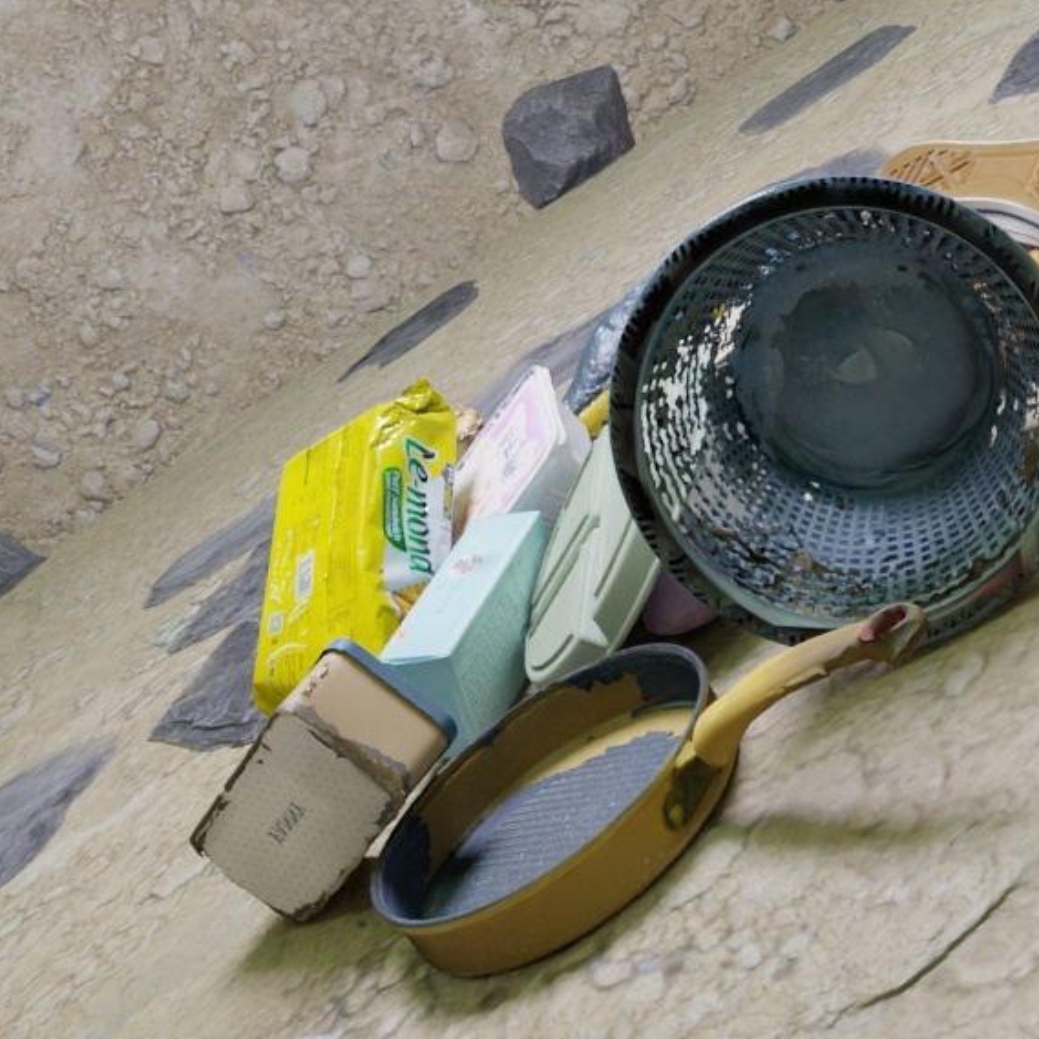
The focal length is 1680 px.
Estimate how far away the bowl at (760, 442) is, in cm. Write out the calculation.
Edge pixels: (756, 345), (756, 535)
Actual size: about 11.7 cm
Size in pixels = 535 - 345 = 190 px
Distance from the camera = focal length * actual size / size in pixels = 1680 * 11.7 / 190 = 103.5 cm
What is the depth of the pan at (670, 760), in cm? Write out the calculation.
Edge pixels: (473, 978), (891, 605)
Actual size: about 25.9 cm
Size in pixels = sqrt((891 - 473)^2 + (978 - 605)^2) = 560 px
Distance from the camera = focal length * actual size / size in pixels = 1680 * 25.9 / 560 = 77.7 cm
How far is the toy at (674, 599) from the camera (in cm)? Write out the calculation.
Edge pixels: (658, 577), (710, 623)
Actual size: about 4.1 cm
Size in pixels = sqrt((710 - 658)^2 + (623 - 577)^2) = 69 px
Distance from the camera = focal length * actual size / size in pixels = 1680 * 4.1 / 69 = 99.8 cm
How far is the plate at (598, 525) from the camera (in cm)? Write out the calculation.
Edge pixels: (596, 397), (703, 626)
Actual size: about 15.1 cm
Size in pixels = sqrt((703 - 596)^2 + (626 - 397)^2) = 253 px
Distance from the camera = focal length * actual size / size in pixels = 1680 * 15.1 / 253 = 100.3 cm
